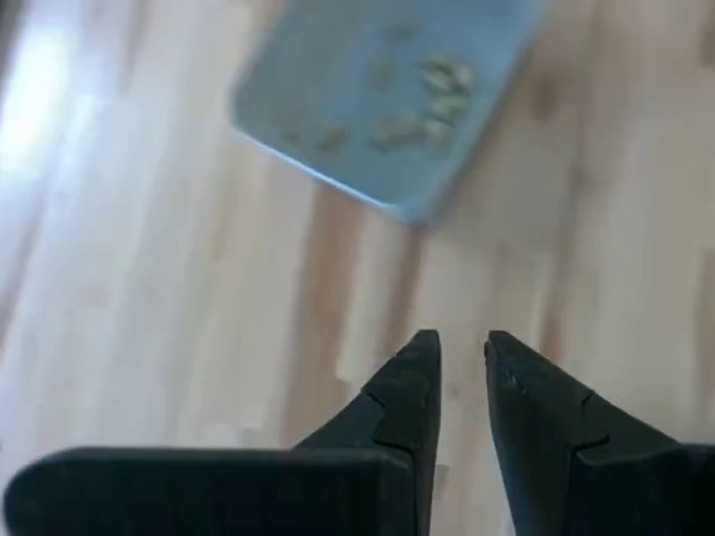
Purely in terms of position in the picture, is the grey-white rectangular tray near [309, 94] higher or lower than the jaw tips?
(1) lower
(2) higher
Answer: 2
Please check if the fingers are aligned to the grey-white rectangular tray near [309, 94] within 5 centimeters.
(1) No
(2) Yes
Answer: 1
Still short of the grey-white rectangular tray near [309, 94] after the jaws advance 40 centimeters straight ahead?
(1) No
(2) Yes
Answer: 1
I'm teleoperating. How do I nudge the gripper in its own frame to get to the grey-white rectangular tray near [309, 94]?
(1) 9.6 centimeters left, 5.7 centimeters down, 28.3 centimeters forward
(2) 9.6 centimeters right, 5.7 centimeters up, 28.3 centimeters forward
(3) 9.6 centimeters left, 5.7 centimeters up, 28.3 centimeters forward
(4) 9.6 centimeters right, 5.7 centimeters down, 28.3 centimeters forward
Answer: 3
